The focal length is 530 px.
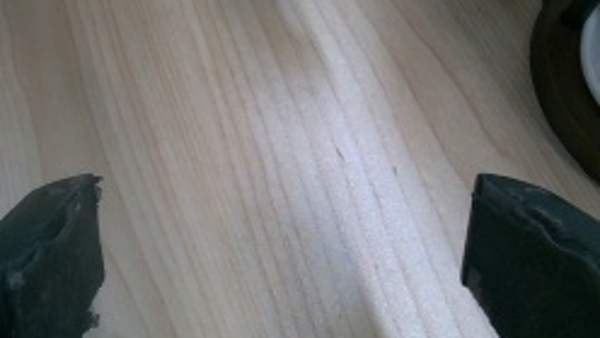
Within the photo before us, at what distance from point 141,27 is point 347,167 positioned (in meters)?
0.088

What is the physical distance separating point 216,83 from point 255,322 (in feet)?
0.260

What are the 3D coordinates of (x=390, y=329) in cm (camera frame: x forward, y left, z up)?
(14.7, -2.4, -4.4)

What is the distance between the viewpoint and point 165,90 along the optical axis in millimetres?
173

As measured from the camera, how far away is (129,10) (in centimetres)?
18.6

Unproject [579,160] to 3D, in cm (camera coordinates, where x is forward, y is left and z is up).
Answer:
(16.7, -8.3, 0.2)

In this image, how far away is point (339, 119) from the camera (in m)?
0.172

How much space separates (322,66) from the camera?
17.9 cm

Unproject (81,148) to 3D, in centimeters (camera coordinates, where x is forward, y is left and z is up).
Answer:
(16.3, 7.1, 0.7)

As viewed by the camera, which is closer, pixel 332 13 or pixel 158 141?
pixel 158 141

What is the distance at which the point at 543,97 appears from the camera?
173 millimetres

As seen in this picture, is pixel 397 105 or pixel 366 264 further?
pixel 397 105

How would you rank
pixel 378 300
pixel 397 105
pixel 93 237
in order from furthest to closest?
1. pixel 397 105
2. pixel 378 300
3. pixel 93 237

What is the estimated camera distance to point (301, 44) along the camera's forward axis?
18.3 centimetres

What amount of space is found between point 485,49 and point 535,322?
0.403ft

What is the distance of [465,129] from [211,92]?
8.2 cm

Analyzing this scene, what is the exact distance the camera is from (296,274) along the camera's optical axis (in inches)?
5.95

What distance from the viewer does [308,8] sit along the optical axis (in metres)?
0.189

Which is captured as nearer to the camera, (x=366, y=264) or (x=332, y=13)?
(x=366, y=264)

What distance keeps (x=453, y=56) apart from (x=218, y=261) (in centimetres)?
10.4

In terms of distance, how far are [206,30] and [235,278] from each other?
0.291 feet

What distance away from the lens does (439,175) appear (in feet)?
0.544

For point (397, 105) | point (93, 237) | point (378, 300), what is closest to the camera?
point (93, 237)
